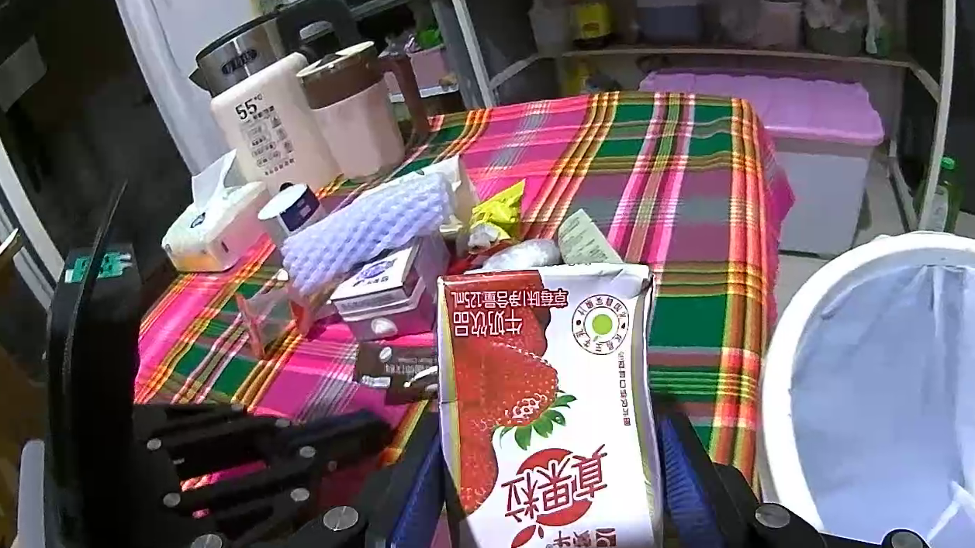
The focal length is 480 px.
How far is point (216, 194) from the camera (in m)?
0.40
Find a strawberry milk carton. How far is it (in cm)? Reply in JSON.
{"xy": [544, 385], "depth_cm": 10.6}
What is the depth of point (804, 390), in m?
0.21
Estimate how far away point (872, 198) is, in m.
1.03
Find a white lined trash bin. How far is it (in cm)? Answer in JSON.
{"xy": [944, 392], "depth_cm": 23.6}
